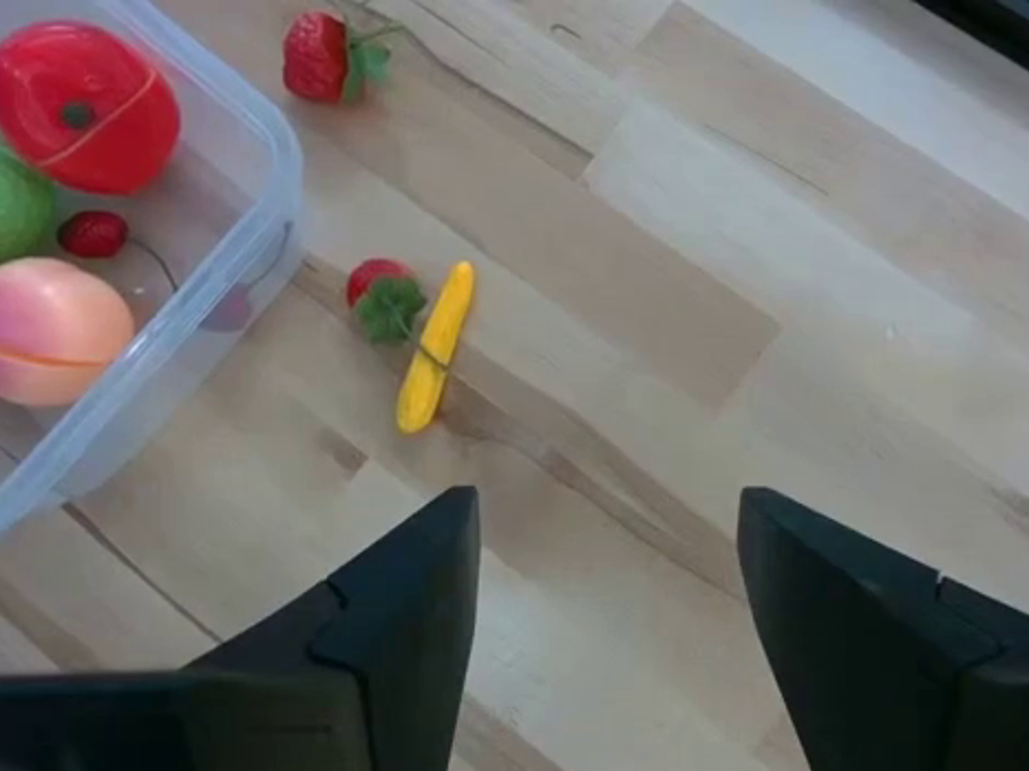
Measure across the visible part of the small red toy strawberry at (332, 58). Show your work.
Physical size ~ 3.7 cm
Opposite edges: (284, 49), (384, 68)
Size in pixels = sqrt((384 - 284)**2 + (68 - 49)**2) = 102 px
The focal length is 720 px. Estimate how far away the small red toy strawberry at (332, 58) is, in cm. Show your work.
Distance = focal length * physical size / size in pixels = 720 * 3.7 / 102 = 26.1 cm
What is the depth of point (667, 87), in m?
0.29
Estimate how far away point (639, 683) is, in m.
0.26
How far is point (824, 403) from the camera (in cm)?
26.5
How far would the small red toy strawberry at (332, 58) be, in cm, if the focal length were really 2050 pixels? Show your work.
Distance = focal length * physical size / size in pixels = 2050 * 3.7 / 102 = 74.4 cm
